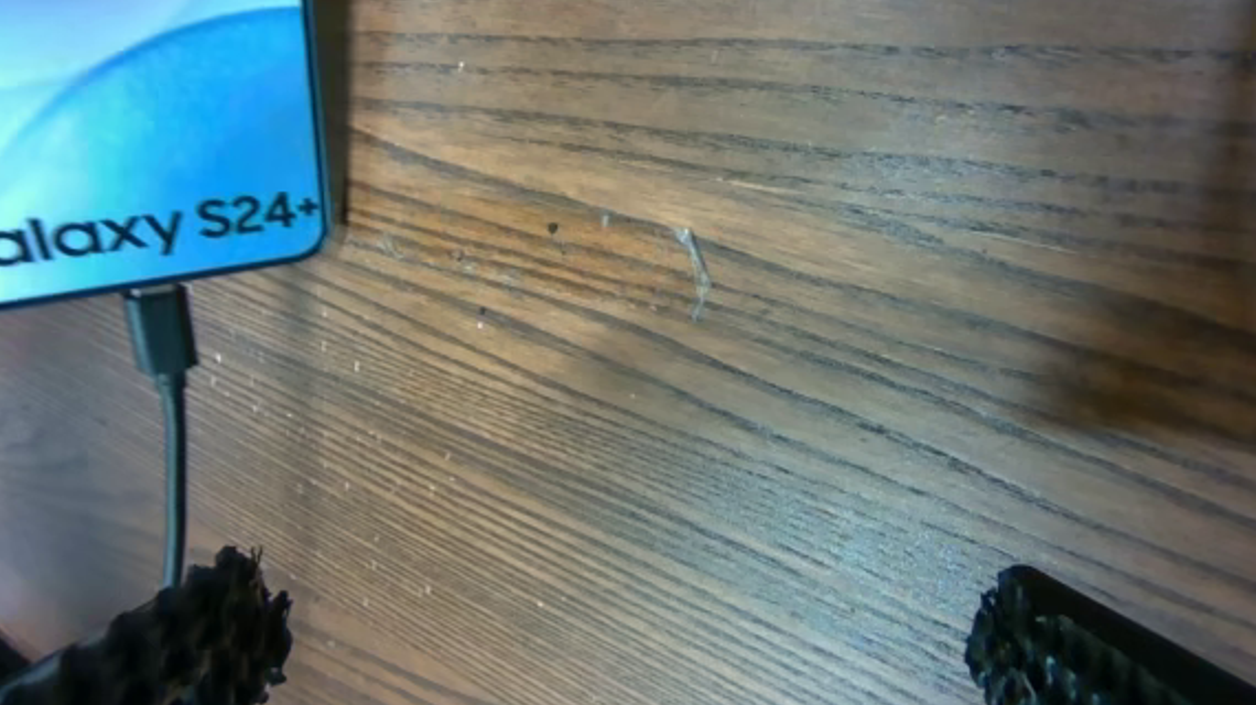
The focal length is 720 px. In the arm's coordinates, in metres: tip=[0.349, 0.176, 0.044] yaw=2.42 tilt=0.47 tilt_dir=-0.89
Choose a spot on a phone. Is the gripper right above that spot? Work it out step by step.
Phone: pixel (135, 128)
Where the gripper would land: (767, 435)
Offset right in the picture ≈ -0.133 m
Offset up in the picture ≈ 0.055 m
Picture right, in the arm's axes = (cos(yaw), sin(yaw)) = (cos(2.42), sin(2.42)) = (-0.751, 0.661)
Picture up, in the arm's axes = (-sin(yaw), cos(yaw)) = (-0.661, -0.751)
Move = offset right × picture right + offset up × picture up = -0.133 × (-0.751, 0.661) + 0.055 × (-0.661, -0.751) = (0.064, -0.129) m
Target = tip + move = (0.349, 0.176) + (0.064, -0.129) = (0.413, 0.047) m
Distance to move = √(0.064² + (-0.129)²) = 0.144 m
Lined up (within 0.02 m)? 0.144 ≥ 0.02, so no
